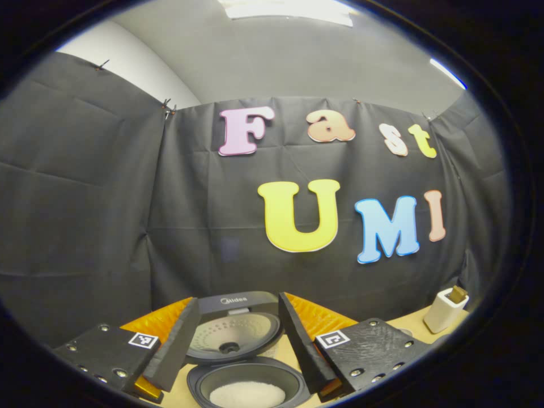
Q: Which of point 293,93 and point 343,164 is at the front, depth-wise?
A: point 343,164
Q: Tell me which of point 195,118 and point 356,224 is more distant from the lens.
A: point 195,118
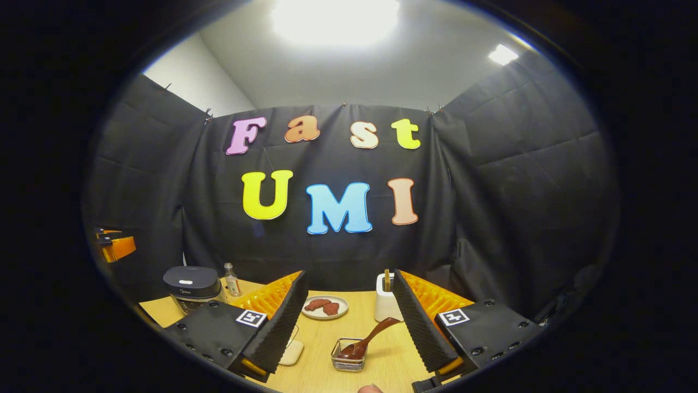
Q: Which of the small bottle located at 232,279 and the wooden table located at 361,319 is at the front, depth-wise?
A: the wooden table
Q: Tell me which of point 217,178 and point 298,121 is more distant from the lens.
A: point 298,121
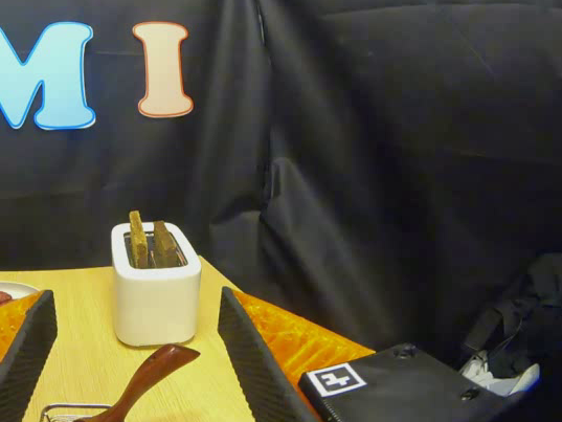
Q: Which of point 145,309 and the wooden spoon located at 118,411 is at the front, depth-wise?
A: the wooden spoon located at 118,411
Q: Tell me which of the white chopstick holder located at 155,295 and point 266,220 is more distant from the lens.
A: point 266,220
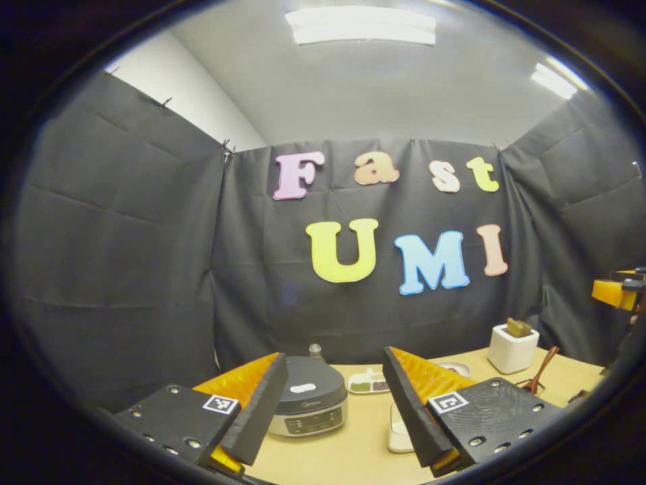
Q: Which of the dark rice cooker located at 308,406 and the divided dish located at 368,384 is at the front, depth-wise?
A: the dark rice cooker
Q: Tell me which of point 313,193 and point 334,113 is more distant from the lens.
A: point 334,113
